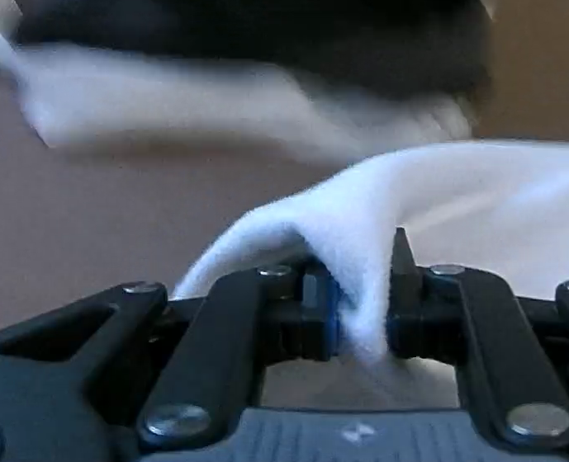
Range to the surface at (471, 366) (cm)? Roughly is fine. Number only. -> 8
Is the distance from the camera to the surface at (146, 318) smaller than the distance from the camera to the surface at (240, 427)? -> no
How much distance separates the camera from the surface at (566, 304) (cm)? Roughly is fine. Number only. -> 9
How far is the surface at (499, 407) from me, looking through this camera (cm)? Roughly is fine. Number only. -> 7
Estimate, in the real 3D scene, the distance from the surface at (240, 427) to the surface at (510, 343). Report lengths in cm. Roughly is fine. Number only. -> 4
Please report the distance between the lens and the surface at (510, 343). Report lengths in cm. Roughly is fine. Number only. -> 8
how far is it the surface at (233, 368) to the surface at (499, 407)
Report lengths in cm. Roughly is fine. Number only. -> 3
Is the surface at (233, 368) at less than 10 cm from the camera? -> yes
